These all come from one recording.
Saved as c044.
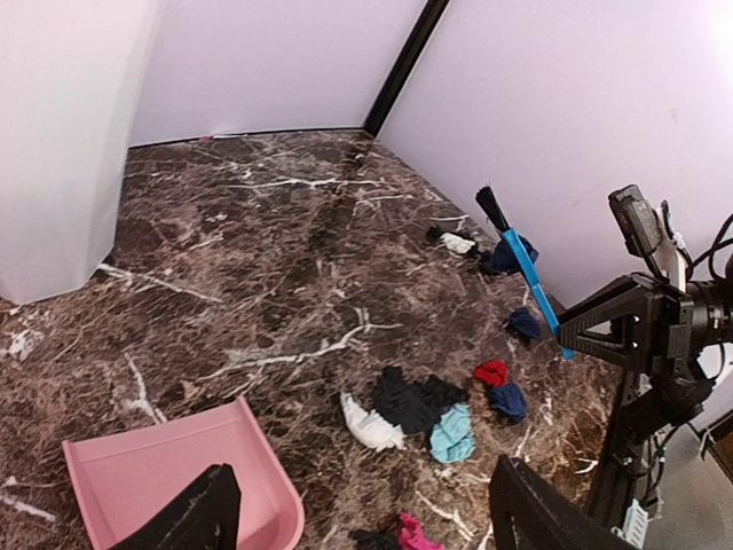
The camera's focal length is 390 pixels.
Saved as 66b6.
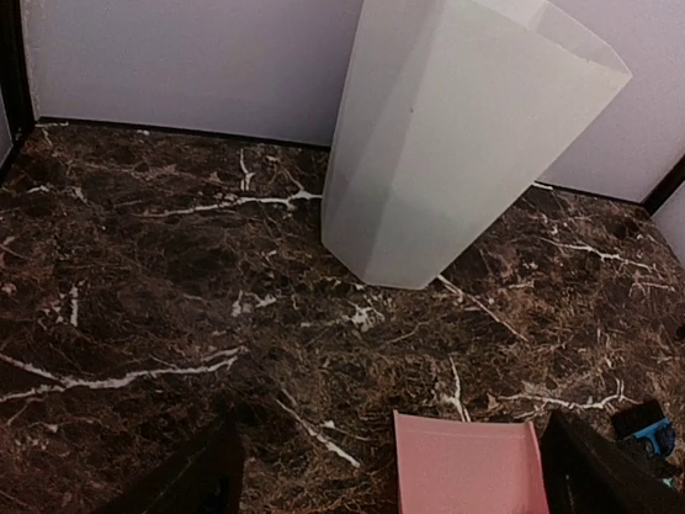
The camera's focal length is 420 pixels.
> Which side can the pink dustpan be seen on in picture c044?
left
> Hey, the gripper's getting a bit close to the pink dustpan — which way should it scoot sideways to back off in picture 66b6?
left
